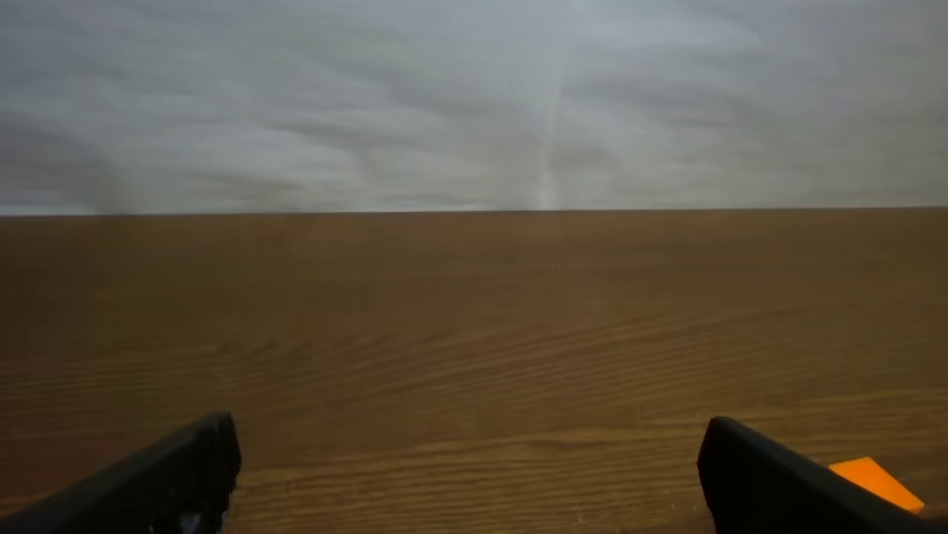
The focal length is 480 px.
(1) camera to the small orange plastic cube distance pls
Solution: 0.318 m
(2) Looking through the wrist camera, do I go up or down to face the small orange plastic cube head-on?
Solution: Down
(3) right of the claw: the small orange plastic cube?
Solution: Yes
